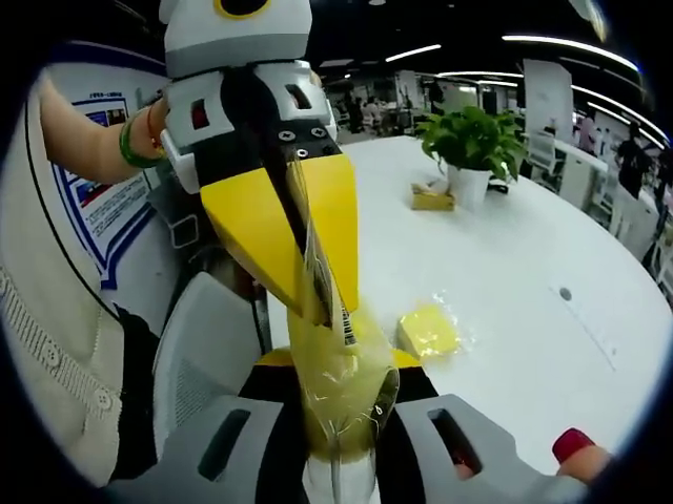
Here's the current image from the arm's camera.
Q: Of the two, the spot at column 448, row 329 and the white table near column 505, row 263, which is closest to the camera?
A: the spot at column 448, row 329
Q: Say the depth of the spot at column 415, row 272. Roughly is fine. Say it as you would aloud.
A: forty-five centimetres
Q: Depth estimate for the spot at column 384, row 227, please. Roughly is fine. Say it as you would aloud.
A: sixty centimetres
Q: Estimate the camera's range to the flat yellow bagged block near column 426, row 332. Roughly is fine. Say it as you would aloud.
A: twenty-nine centimetres
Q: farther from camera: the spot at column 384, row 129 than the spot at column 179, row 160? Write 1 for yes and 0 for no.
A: 1
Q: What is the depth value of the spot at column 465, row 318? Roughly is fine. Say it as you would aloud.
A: thirty-three centimetres
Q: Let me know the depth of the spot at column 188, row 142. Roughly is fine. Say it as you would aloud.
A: six centimetres
